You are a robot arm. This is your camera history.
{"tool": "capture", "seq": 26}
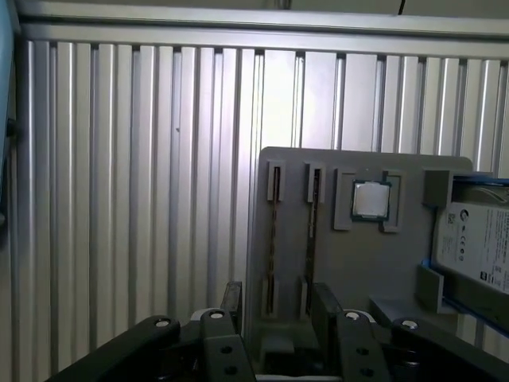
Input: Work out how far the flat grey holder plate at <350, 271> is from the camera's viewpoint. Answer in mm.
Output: 302 mm
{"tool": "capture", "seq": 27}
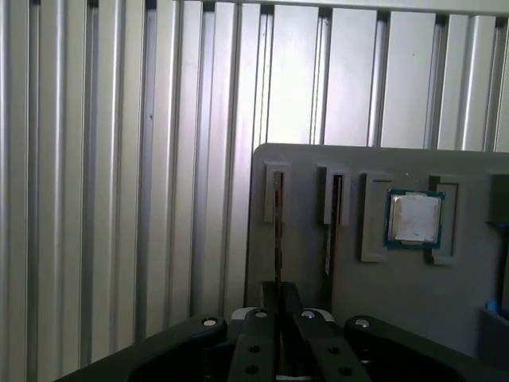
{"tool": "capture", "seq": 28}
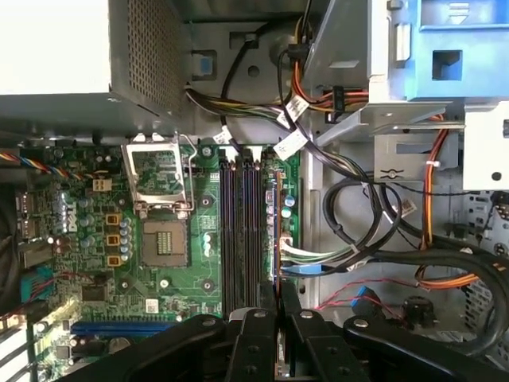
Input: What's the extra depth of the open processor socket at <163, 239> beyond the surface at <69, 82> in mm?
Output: 148 mm
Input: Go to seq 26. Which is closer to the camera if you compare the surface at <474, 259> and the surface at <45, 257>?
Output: The surface at <474, 259>
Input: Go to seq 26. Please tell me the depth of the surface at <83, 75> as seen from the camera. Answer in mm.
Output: 301 mm
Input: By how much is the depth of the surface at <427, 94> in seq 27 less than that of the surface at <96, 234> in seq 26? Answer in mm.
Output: 96 mm
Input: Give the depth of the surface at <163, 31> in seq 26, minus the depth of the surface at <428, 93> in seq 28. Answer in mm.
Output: 184 mm
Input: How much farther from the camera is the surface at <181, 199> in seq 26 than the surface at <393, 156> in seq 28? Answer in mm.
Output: 82 mm
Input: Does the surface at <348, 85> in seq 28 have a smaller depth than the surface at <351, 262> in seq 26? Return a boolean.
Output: True
